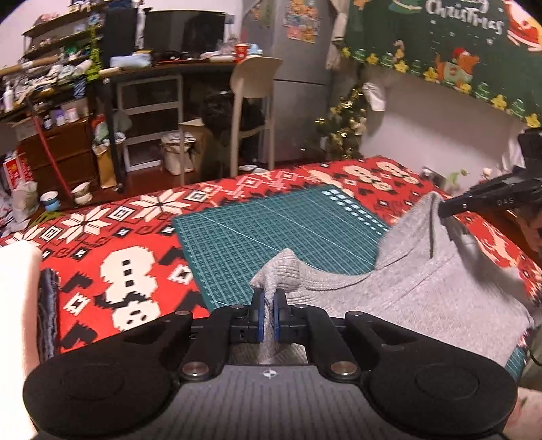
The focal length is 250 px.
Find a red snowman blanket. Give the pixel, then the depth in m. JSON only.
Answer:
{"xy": [112, 257], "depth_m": 0.267}

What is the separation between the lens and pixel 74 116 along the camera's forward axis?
1037 millimetres

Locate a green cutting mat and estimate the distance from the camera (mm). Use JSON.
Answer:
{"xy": [271, 230], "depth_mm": 339}

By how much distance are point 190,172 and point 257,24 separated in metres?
1.148

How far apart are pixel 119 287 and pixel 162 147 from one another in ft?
4.970

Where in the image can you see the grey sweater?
[423, 288]

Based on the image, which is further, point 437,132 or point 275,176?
point 437,132

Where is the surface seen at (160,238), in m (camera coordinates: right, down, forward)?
(-0.143, 0.003, 0.305)

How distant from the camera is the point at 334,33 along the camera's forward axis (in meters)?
1.127

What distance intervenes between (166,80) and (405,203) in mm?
1652

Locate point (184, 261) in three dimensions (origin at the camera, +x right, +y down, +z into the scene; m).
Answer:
(-0.098, 0.030, 0.277)

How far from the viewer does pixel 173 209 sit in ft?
1.191

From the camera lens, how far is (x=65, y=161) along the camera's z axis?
1.101 meters

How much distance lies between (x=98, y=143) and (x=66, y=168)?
0.864 feet

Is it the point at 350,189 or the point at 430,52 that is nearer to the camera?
the point at 350,189

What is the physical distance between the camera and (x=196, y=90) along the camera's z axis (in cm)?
145.9

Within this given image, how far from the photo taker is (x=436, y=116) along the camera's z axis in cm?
103.7

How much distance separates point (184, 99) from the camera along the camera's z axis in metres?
1.473

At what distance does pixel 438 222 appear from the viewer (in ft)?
0.904

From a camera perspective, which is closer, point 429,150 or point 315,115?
point 429,150

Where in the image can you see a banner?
(464, 20)
